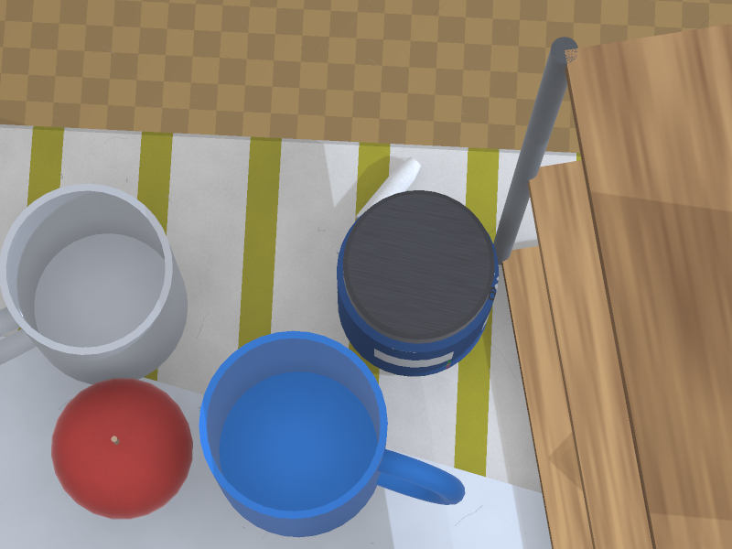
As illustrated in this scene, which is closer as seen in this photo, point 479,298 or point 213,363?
point 479,298

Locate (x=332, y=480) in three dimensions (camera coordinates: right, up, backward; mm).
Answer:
(-15, -90, -1129)

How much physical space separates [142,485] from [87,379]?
0.06 metres

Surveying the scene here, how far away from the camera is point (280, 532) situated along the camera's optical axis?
1.11 meters

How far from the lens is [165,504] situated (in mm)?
1105

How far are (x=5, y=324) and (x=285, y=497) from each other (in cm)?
15.3

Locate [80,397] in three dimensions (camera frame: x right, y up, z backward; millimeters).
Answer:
(-121, -52, -1096)

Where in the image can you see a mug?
(306,436)

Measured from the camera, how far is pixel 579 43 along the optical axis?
7.002 feet

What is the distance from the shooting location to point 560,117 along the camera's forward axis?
2123mm

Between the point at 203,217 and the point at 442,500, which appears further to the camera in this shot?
the point at 203,217

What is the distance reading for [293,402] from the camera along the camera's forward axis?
1135 millimetres

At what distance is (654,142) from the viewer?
795 millimetres

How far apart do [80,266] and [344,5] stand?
102.4 centimetres

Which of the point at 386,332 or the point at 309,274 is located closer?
the point at 386,332

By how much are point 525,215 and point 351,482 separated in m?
0.14

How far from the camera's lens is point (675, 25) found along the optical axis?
2137 millimetres

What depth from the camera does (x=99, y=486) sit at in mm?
1082
